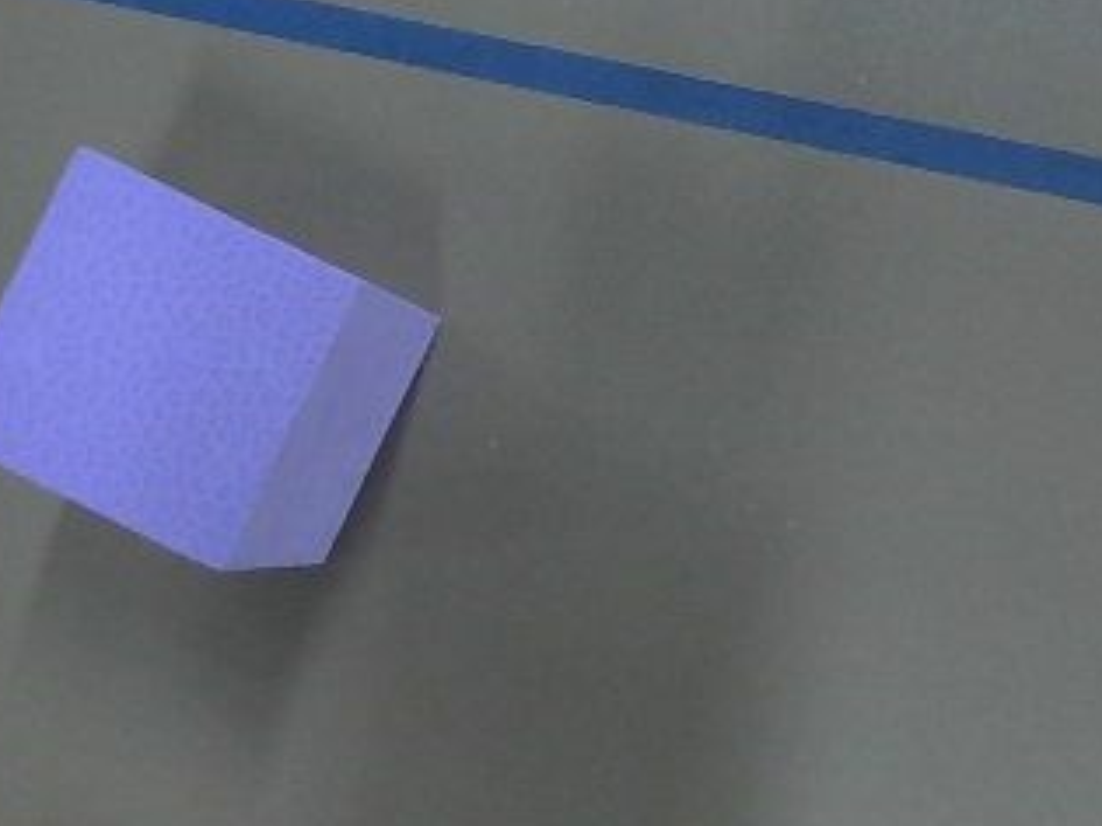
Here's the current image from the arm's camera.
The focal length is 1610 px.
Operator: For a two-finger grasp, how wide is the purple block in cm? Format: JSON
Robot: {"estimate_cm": 8.0}
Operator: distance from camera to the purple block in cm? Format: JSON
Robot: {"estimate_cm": 30.3}
